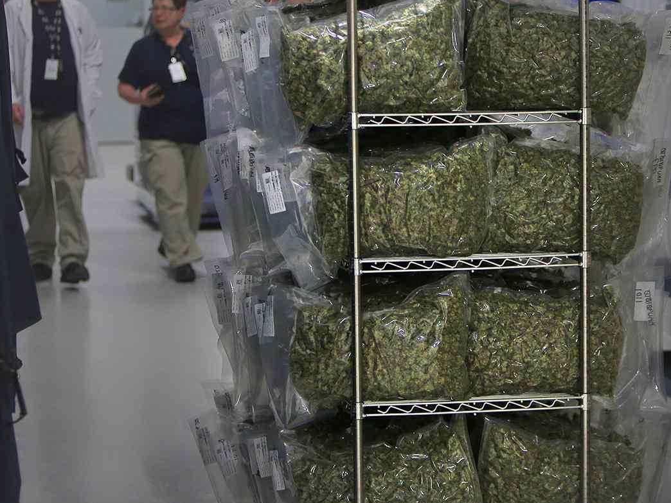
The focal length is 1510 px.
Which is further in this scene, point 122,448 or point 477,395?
point 122,448

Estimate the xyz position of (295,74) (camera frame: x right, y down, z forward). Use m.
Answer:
(-0.10, -0.43, 3.70)

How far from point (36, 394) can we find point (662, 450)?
3.15m

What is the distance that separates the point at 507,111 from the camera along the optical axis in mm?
3769

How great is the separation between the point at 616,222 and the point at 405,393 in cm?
72

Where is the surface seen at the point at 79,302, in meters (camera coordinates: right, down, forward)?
(-1.39, 0.28, 8.28)

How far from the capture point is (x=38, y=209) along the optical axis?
8.83 metres

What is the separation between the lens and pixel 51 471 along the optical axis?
526 centimetres

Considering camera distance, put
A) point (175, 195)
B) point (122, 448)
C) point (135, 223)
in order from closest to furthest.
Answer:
point (122, 448), point (175, 195), point (135, 223)

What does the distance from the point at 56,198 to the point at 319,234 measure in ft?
17.8

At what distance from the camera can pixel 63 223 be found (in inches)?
343

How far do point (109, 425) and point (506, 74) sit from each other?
2.71m

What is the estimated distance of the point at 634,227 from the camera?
3.92 meters

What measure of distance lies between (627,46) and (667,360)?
8.53ft

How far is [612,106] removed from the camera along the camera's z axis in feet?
12.8

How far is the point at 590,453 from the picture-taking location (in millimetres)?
3864

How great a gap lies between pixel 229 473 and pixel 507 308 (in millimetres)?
906

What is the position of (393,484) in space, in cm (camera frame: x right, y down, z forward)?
(15, 58, 377)

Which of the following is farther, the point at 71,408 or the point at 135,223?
the point at 135,223

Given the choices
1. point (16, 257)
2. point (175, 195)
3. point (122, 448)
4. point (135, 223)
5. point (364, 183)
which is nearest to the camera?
point (16, 257)

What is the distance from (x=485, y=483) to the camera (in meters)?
3.83

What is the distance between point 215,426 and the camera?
4142 mm

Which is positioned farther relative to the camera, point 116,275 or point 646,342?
point 116,275
